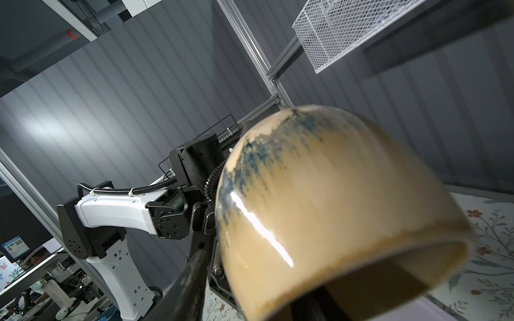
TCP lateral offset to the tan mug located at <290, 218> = Right by 0.013 meters.
